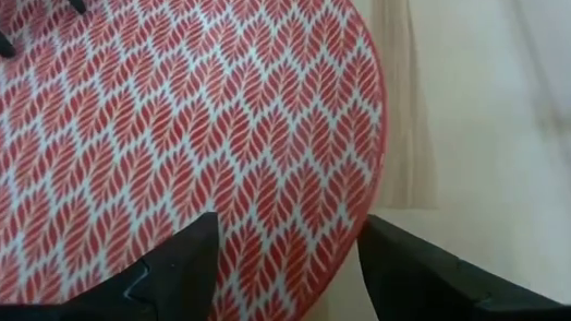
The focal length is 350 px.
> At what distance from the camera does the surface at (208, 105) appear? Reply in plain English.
From the lens, the surface at (208, 105) is about 13.4 centimetres away.
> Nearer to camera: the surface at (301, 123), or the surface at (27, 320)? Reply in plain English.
The surface at (301, 123) and the surface at (27, 320) differ in depth, and the closer of them is the surface at (27, 320).
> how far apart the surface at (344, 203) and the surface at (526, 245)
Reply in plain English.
From the surface at (344, 203) to the surface at (526, 245) it is 6.5 centimetres.
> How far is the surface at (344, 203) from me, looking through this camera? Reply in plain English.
The camera sees the surface at (344, 203) at a depth of 11.8 centimetres.
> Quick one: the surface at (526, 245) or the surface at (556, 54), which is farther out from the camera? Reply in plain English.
Ranking the surface at (556, 54) and the surface at (526, 245) by depth, the farther comes out as the surface at (556, 54).
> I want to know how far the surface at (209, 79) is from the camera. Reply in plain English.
The surface at (209, 79) is at a depth of 13.9 centimetres.
